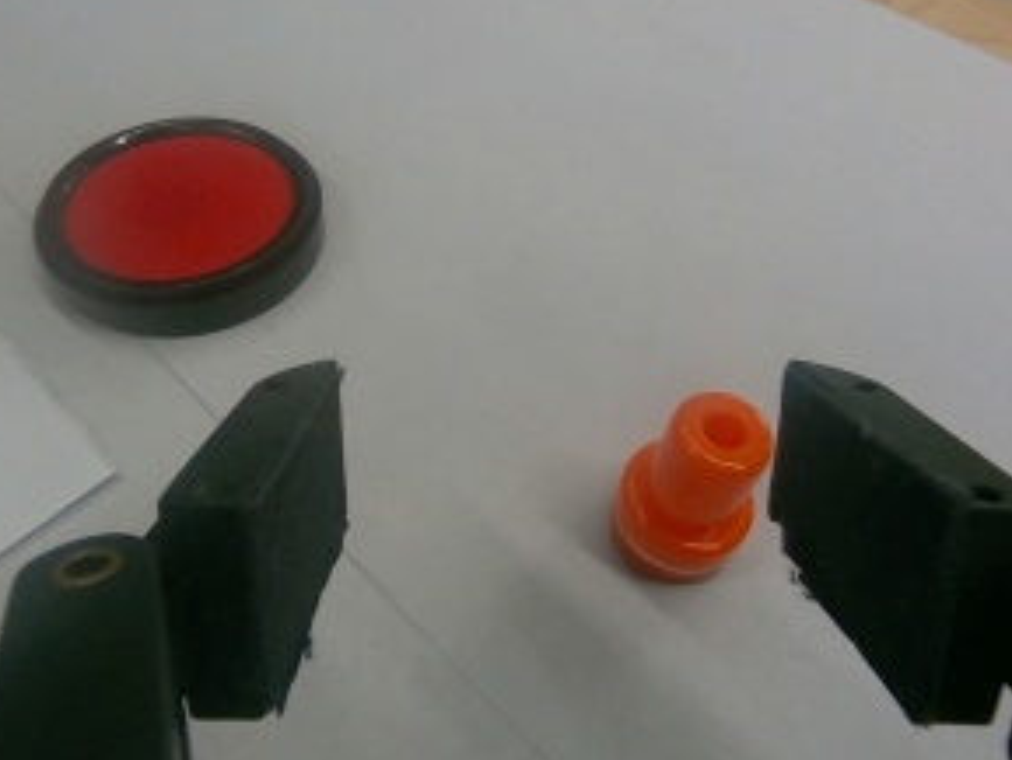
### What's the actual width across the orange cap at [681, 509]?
roughly 23 millimetres

